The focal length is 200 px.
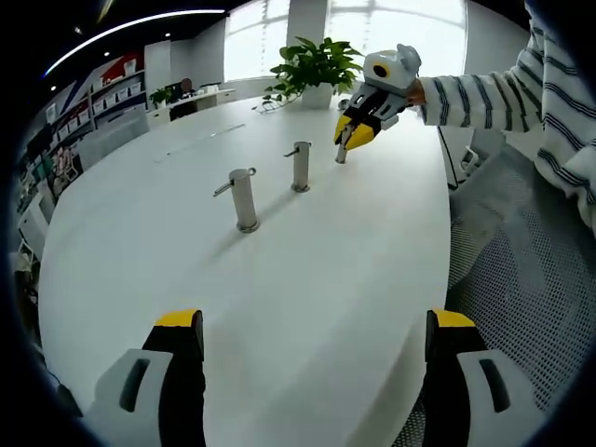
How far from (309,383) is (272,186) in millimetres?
239

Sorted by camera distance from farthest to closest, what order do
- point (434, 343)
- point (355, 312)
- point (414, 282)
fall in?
point (414, 282) > point (355, 312) > point (434, 343)

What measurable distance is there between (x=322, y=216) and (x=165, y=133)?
0.76m

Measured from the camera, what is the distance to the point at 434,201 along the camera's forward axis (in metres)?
0.28

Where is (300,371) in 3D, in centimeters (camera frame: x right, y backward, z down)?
(-0.8, -11.0, 10.0)

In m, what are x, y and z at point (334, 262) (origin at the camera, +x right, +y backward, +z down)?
(0.022, -0.182, 0.033)

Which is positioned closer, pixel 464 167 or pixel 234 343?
pixel 234 343

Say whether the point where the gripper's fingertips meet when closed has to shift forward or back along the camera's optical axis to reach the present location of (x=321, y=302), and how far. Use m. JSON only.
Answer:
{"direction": "forward", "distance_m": 0.036}

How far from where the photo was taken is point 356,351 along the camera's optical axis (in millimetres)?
122

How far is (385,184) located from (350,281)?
19.3 cm

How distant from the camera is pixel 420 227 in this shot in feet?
0.74

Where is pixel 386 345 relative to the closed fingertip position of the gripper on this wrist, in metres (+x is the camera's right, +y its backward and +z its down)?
(0.055, -0.009, 0.033)

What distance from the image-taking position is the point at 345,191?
27.1 centimetres

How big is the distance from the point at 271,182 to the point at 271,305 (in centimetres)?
18.3

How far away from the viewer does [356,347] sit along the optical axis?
4.90 inches

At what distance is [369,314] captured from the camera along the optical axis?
0.14m

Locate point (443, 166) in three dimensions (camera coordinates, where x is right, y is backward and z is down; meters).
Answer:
(0.348, -0.414, -0.161)

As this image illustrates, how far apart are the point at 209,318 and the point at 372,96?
0.36m

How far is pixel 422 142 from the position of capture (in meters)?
0.56

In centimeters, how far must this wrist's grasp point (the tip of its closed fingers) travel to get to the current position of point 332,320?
3.2

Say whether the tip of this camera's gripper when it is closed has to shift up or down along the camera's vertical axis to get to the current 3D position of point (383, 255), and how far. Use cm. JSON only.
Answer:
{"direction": "up", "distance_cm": 3.0}

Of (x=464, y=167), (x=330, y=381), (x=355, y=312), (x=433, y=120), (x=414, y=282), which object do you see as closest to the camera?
(x=330, y=381)

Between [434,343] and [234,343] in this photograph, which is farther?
[234,343]

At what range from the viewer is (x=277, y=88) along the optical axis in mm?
655

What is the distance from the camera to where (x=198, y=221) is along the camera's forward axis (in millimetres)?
210

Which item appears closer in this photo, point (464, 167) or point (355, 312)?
point (355, 312)

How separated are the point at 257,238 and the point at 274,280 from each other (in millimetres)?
53
